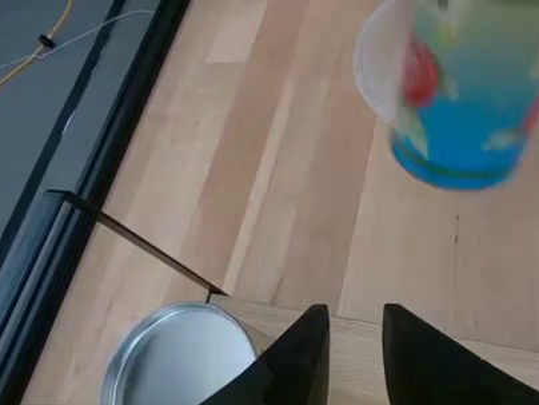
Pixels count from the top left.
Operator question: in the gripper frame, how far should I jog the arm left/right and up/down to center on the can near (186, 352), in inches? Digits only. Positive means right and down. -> [-2.4, 1.8]
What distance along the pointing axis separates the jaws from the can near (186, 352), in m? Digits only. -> 0.053
